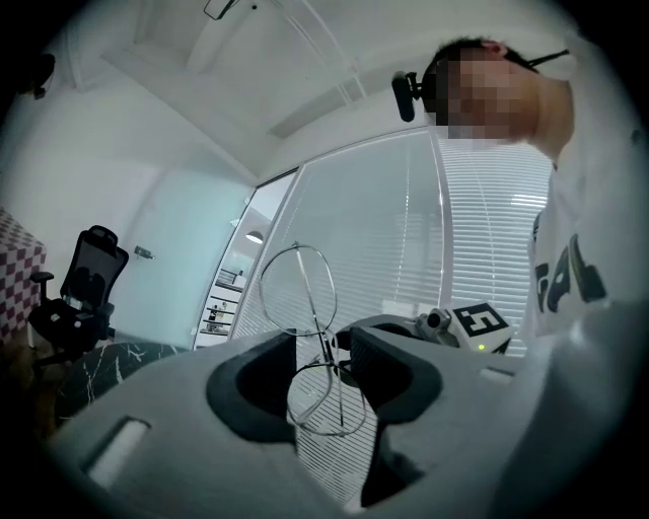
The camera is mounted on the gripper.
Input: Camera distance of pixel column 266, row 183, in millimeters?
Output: 1735 millimeters
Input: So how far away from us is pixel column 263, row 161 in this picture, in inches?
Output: 77.7 inches
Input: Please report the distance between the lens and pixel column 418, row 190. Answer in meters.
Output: 0.639 meters
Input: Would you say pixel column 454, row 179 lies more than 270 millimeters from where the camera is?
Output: yes
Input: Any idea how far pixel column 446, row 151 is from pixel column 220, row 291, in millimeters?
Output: 2933 millimeters
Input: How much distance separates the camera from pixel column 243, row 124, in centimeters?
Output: 165.9 centimeters
